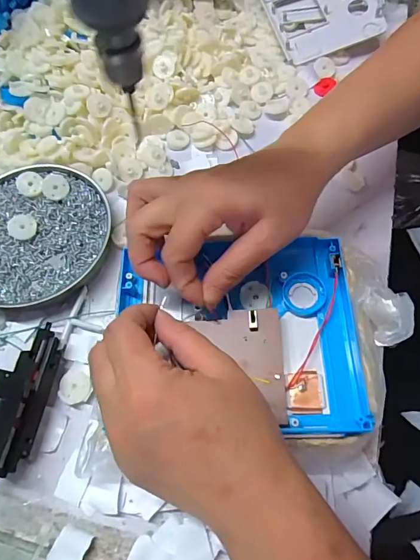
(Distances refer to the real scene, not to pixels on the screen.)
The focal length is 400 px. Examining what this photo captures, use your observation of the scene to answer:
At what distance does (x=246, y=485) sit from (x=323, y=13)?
479 mm

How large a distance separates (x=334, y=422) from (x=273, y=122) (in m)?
0.288

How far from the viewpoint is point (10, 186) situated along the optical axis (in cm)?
36.1

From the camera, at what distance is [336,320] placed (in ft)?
0.918

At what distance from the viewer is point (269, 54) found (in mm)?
432

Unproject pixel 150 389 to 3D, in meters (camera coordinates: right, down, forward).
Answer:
(-0.028, 0.051, 0.191)

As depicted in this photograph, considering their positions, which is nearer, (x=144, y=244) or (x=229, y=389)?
(x=229, y=389)

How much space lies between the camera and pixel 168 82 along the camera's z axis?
0.398m

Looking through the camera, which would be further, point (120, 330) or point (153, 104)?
point (153, 104)

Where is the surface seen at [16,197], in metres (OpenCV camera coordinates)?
(-0.175, -0.075, 0.359)

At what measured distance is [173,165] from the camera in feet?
1.268

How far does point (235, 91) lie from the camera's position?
1.333ft

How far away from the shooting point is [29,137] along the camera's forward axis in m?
0.381

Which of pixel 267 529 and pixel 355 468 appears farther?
pixel 355 468

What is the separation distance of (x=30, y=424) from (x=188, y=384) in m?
0.153

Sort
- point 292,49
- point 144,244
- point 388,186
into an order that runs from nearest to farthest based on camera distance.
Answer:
point 144,244
point 388,186
point 292,49

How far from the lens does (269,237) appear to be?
0.796 feet

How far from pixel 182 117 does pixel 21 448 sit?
1.040 ft

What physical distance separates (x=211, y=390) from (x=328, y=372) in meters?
0.106

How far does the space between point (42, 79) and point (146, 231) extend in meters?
0.250

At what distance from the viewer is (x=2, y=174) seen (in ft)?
1.197

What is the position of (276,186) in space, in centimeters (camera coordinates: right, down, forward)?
(4.0, -5.7, 23.9)

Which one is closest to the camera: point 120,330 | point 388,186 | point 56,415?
point 120,330
